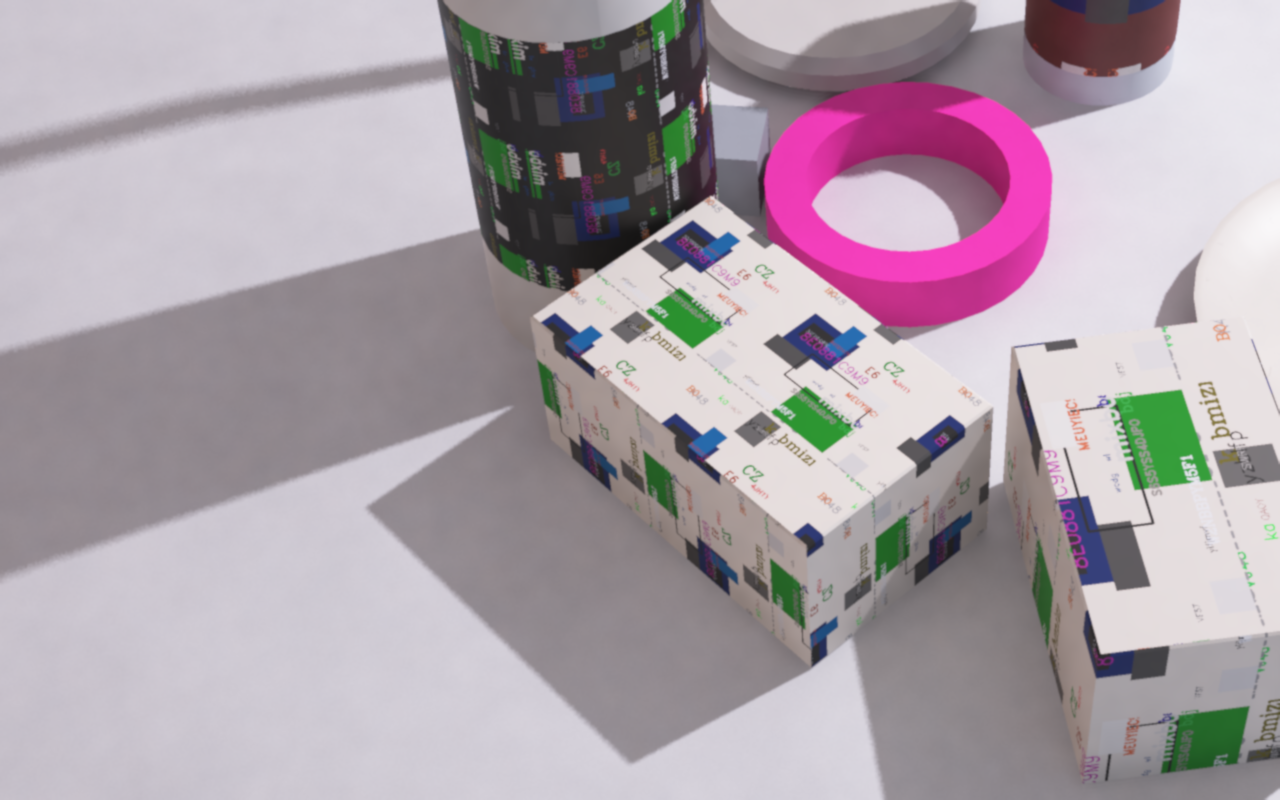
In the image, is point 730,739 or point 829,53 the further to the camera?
point 829,53

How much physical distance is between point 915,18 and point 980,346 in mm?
163

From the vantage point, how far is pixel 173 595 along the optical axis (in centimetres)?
79.1

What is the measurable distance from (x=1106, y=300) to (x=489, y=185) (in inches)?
9.11

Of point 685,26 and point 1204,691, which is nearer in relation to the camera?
point 1204,691

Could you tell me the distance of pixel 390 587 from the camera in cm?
78.5

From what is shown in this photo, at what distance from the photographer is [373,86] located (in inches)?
37.57

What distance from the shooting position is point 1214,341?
73.5 cm

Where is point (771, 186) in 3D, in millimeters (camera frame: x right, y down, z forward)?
(49, -80, 863)

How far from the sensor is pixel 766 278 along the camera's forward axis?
775 millimetres

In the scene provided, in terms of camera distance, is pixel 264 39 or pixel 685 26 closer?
pixel 685 26

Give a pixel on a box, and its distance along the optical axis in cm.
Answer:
(1152, 541), 68.6 cm

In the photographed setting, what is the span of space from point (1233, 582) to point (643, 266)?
0.227 metres

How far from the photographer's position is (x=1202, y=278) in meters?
0.822

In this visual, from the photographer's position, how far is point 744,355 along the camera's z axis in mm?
753

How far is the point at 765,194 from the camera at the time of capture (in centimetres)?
86.3

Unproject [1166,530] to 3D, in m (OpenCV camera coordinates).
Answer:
(0.157, 0.039, 0.688)

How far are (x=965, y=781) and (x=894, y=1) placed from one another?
355 millimetres
